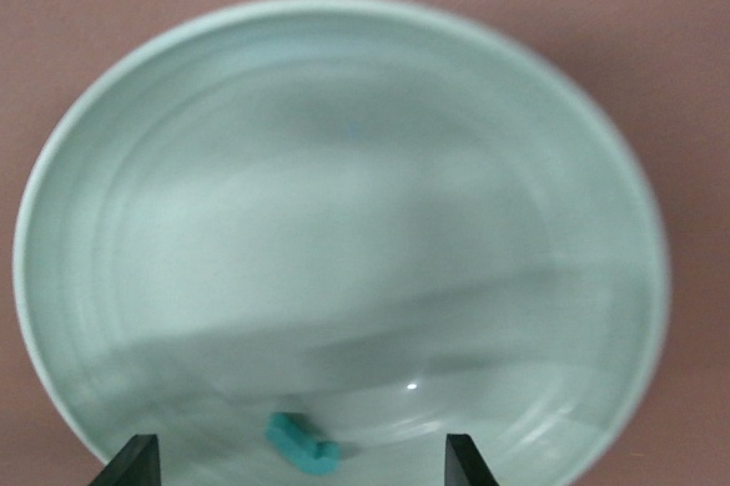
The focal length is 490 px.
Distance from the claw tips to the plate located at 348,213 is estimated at 8.0 centimetres.
